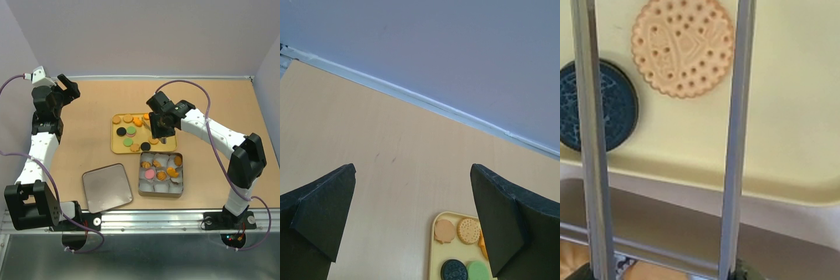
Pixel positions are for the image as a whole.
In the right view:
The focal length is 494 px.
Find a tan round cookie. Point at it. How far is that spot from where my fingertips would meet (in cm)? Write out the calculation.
Where the fingertips would meet: pixel (665, 273), depth ≈ 14.9 cm
Tan round cookie: pixel (682, 42), depth ≈ 22.6 cm
Forward = object depth - fingertip depth = 22.6 - 14.9 = 7.7 cm
Right of the fingertips ≈ 0.5 cm
Down from the fingertips ≈ -9.6 cm
Total distance = sqrt(forward^2 + right^2 + down^2) = sqrt(7.7^2 + 0.5^2 + (-9.6)^2) = 12.3 cm
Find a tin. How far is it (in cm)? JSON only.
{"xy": [656, 233], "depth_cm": 23.9}
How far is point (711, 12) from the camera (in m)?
0.220
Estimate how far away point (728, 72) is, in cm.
23.9
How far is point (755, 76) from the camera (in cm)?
23.9
